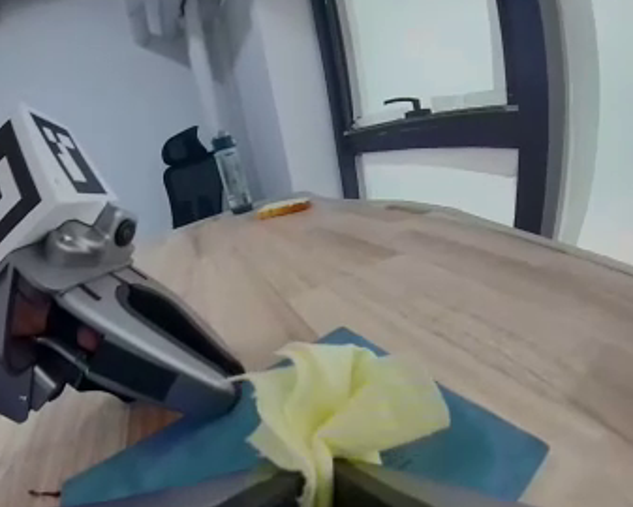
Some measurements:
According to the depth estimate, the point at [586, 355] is 0.130 metres from the camera.
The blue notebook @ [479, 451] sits 0.085 metres from the camera.
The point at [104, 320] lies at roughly 0.108 metres from the camera.
